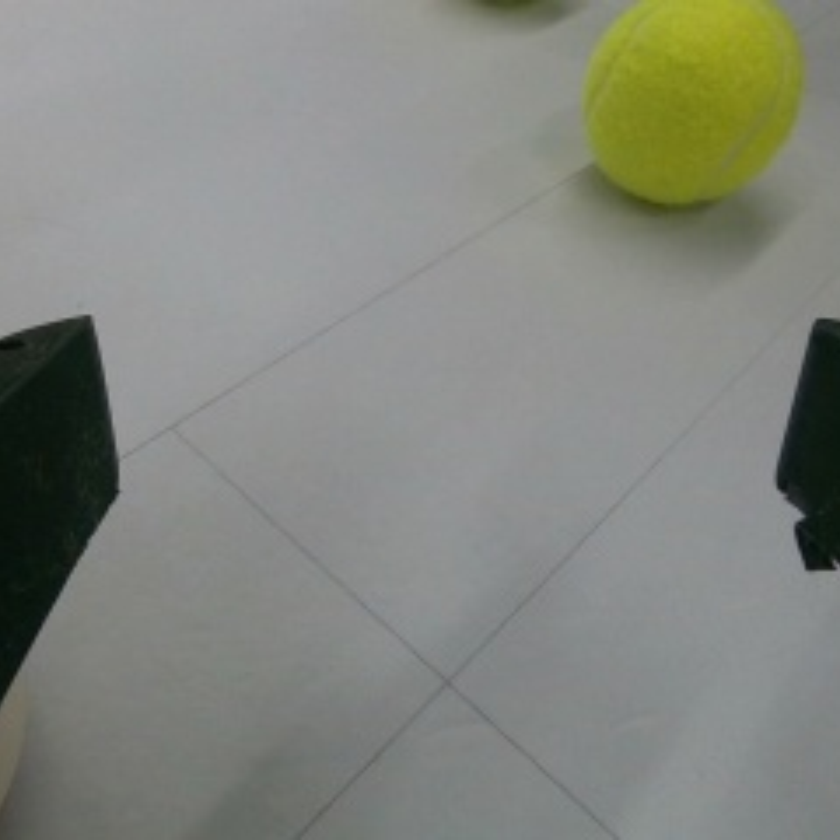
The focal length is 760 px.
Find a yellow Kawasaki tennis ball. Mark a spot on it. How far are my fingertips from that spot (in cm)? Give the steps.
Where the fingertips would meet: pixel (431, 387), depth ≈ 10.8 cm
Yellow Kawasaki tennis ball: pixel (694, 64), depth ≈ 21.4 cm
Forward = object depth - fingertip depth = 21.4 - 10.8 = 10.6 cm
Right of the fingertips ≈ 7.9 cm
Down from the fingertips ≈ -9.6 cm
Total distance = √(forward² + right² + down²) = √(10.6² + 7.9² + (-9.6)²) = 16.3 cm
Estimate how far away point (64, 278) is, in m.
0.219
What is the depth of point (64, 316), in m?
0.207
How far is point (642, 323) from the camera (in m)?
0.215
